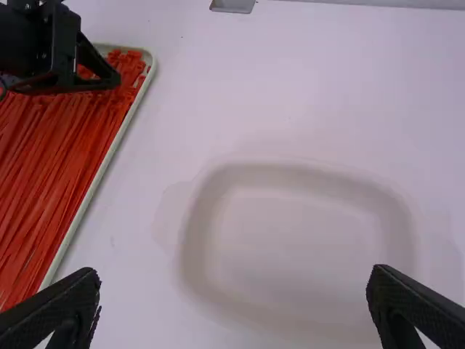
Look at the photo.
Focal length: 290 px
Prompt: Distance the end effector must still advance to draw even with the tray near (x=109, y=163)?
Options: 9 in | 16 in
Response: 9 in

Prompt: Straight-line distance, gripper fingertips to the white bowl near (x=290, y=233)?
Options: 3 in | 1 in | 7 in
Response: 7 in

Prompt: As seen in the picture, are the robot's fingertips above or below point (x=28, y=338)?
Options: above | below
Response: above

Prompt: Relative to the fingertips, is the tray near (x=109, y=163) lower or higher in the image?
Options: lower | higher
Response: higher

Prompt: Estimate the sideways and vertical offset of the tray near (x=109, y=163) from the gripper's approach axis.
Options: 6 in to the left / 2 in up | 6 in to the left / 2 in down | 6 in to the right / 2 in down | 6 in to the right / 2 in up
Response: 6 in to the left / 2 in down

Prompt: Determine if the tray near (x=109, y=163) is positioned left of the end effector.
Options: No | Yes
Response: Yes

